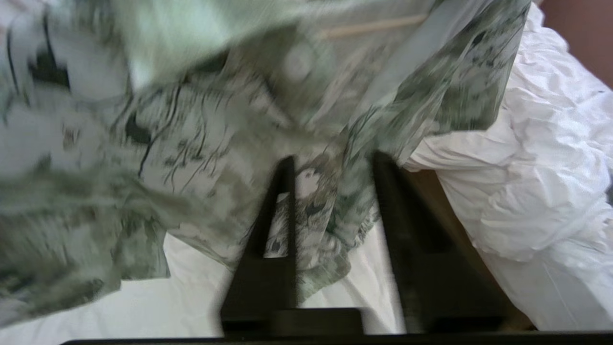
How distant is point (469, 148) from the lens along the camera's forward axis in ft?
3.517

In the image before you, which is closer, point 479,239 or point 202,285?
point 202,285

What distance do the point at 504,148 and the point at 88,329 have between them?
1174mm

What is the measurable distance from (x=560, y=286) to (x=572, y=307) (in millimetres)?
61

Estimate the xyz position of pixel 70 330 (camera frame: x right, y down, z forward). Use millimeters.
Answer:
(-373, 240, 488)

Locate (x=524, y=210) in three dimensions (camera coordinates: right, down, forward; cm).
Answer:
(64.6, 9.6, 91.3)

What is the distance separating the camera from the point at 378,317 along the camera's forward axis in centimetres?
60.5

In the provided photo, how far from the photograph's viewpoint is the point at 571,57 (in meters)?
1.254

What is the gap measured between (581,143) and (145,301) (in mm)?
1223

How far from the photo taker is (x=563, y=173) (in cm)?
88.1

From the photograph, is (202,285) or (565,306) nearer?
(202,285)

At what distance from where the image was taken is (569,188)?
2.827 feet

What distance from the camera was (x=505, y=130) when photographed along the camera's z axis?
1.020 m

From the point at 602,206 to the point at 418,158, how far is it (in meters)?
0.559

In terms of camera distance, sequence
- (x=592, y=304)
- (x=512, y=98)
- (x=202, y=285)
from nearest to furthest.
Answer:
(x=202, y=285), (x=592, y=304), (x=512, y=98)

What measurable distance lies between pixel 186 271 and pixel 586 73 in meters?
1.651

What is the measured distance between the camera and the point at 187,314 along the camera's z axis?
539 mm

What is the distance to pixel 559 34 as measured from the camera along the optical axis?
1.397 meters

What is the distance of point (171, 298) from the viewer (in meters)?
0.547

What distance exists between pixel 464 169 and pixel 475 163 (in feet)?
0.240

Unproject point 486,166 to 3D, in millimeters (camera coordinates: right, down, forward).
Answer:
(613, -42, 1054)

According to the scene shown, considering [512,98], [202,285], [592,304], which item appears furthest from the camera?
[512,98]
